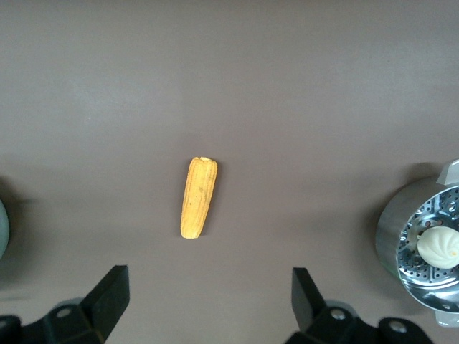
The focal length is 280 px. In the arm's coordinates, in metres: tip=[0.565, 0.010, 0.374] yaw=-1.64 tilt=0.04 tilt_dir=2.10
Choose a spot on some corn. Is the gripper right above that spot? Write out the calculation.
Corn: at (201, 177)
Where the gripper would land: (229, 177)
Error right in the picture ≈ -0.048 m
Error up in the picture ≈ 0.008 m
Picture right, in the arm's axes = (cos(yaw), sin(yaw)) = (cos(-1.64), sin(-1.64)) = (-0.069, -0.998)
Picture up, in the arm's axes = (-sin(yaw), cos(yaw)) = (0.998, -0.069)
Move = error right × picture right + error up × picture up = -0.048 × (-0.069, -0.998) + 0.008 × (0.998, -0.069) = (0.011, 0.047) m
New position = tip + move = (0.565, 0.010) + (0.011, 0.047) = (0.576, 0.057) m
Distance to move = √(0.011² + 0.047²) = 0.048 m
Lined up (within 0.02 m)? 0.048 ≥ 0.02, so no
